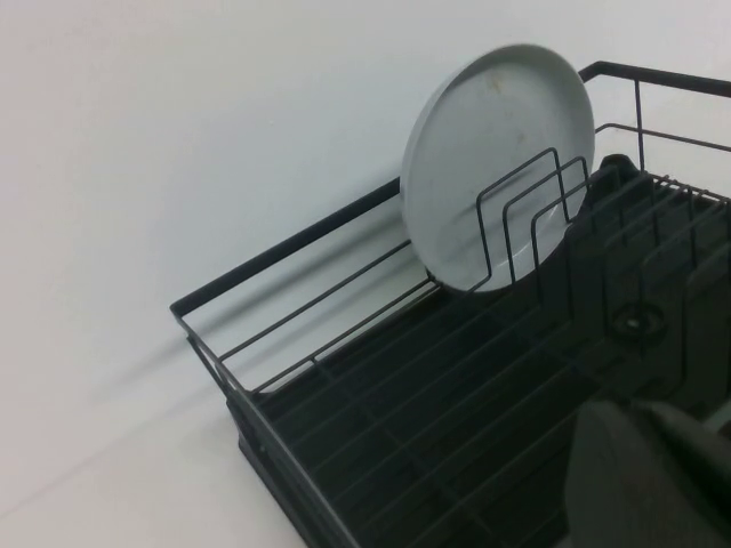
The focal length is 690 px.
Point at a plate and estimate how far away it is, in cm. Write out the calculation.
Pixel: (490, 137)
Edges: (456, 288), (537, 46)
Size in the image = sqrt((537 - 456)**2 + (288 - 46)**2) = 255 px
Real size ~ 18.4 cm
Distance = focal length * real size / size in the image = 690 * 18.4 / 255 = 49.8 cm
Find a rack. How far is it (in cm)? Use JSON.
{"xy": [286, 247], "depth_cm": 49.0}
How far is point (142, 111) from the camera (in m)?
0.47
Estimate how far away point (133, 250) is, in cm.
50.0
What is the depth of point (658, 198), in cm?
59.5
